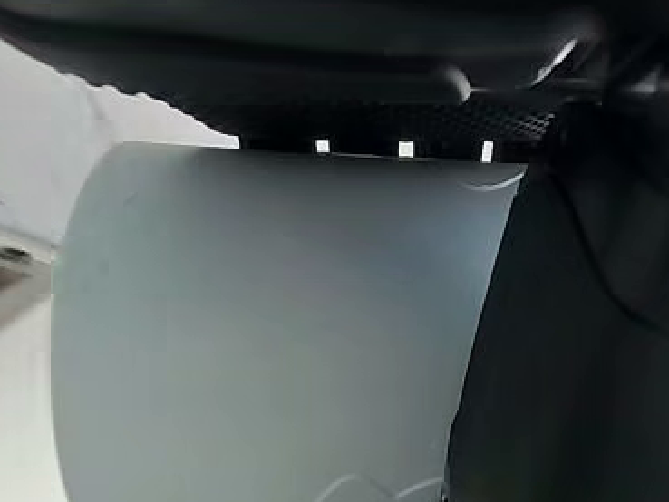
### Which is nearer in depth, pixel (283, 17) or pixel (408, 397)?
pixel (283, 17)

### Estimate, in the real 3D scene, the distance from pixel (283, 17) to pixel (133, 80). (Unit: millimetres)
24 mm

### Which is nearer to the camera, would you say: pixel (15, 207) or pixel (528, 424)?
pixel (528, 424)

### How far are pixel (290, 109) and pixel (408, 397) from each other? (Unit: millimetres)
48 mm

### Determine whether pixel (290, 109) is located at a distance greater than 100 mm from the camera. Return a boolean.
false

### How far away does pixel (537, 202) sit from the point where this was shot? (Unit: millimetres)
65 mm

